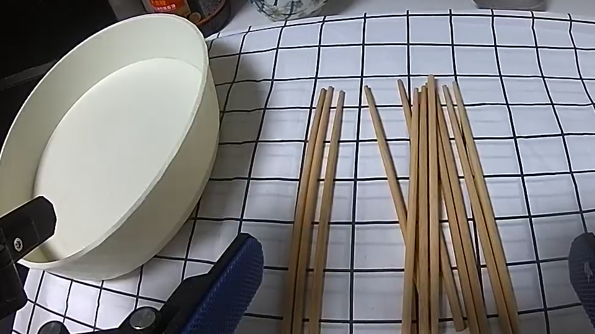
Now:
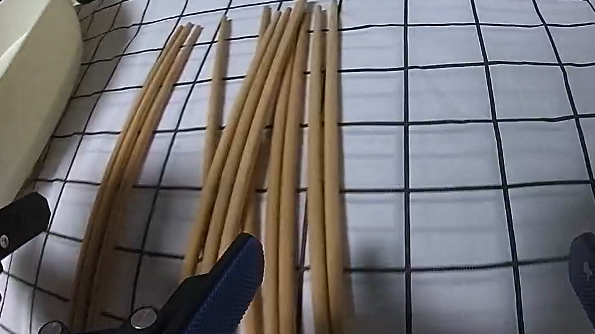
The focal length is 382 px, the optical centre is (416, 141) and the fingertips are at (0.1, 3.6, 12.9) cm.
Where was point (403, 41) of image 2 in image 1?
[509, 117]
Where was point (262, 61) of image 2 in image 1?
[420, 128]
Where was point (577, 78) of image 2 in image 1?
out of view
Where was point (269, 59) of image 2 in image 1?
[425, 127]
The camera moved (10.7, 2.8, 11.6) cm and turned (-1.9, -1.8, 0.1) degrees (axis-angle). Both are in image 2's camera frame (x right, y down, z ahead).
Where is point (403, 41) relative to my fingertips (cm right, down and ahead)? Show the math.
Match in image 1: (509, 117)
Lens distortion: small
Corrected for the turn = (509, 117) rotated by (1.9, 1.8, -0.1) degrees = (522, 104)
Shift in x = 522 - 403 = 119 px
Pixels from centre = 522 - 416 = 106 px
Depth = (focal length * move right - pixels from centre * move ahead) / shift = (382 * 10.7 - 106 * 11.6) / 119 = (4087.4 - 1229.6) / 119 = 2857.8 / 119 = 24.0 cm
Right of the camera = (x - centre x) * depth / focal length = (403 - 416) * 24.0 / 382 = -0.8 cm
Down from the camera = (y - centre y) * depth / focal length = (41 - 141) * 24.0 / 382 = -6.3 cm
From the fingertips = (right, down, depth) - fingertips = (-0.8, -6.3, 24.0) - (0.1, 3.6, 12.9) = (-0.9, -9.9, 11.1) cm
Is that point where the fingertips would close? no
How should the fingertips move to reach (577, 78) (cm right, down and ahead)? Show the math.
Match in image 1: out of view, so can't triangulate
Depth ~ 21.3 cm
Right of the camera ~ 9.7 cm
Down from the camera ~ -3.8 cm
From the fingertips = (right, down, depth) - fingertips = (9.7, -3.8, 21.3) - (0.1, 3.6, 12.9) = (9.6, -7.4, 8.4) cm
Is that point where the fingertips would close? no
